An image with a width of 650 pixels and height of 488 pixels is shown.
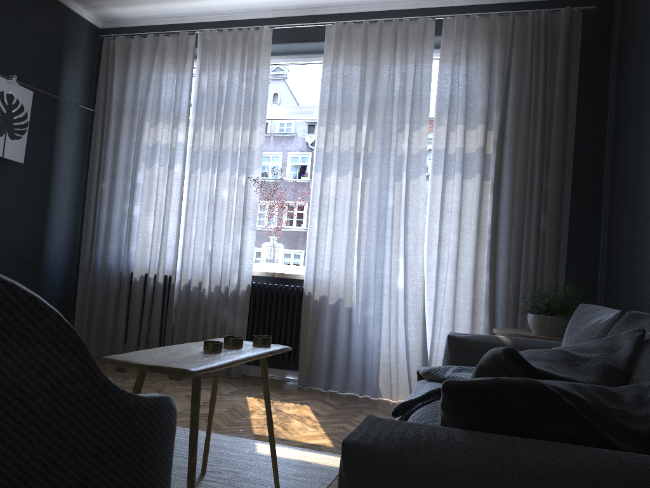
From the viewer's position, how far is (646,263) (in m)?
2.67

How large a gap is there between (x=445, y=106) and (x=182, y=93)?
2.18 m

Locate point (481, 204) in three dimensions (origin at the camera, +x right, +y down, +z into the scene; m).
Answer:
(1.08, -0.33, 3.89)

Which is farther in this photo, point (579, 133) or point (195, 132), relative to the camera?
point (195, 132)

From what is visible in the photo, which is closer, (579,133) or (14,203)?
(579,133)

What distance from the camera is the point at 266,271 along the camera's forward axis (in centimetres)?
454

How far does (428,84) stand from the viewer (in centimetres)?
411

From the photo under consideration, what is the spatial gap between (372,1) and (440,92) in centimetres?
98

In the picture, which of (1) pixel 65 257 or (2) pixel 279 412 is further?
(1) pixel 65 257

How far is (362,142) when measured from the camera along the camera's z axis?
4204 mm

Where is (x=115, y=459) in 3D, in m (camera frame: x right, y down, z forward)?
(-0.35, 0.35, 0.94)

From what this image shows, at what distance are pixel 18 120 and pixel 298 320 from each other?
2603 mm

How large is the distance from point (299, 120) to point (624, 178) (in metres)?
2.57

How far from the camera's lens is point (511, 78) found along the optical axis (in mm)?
3917

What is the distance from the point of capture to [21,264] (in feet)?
14.7

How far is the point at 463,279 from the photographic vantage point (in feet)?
12.8

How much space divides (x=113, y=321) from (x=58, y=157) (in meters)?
1.47

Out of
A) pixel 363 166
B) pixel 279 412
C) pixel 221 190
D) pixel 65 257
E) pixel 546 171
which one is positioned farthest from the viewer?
pixel 65 257

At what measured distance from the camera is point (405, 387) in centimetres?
398

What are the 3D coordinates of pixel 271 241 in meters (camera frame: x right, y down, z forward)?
(-0.43, -0.09, 4.58)

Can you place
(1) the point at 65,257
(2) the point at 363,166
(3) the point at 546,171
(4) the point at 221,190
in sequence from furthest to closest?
1. (1) the point at 65,257
2. (4) the point at 221,190
3. (2) the point at 363,166
4. (3) the point at 546,171

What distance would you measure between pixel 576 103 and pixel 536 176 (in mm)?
575

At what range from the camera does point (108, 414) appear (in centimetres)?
92
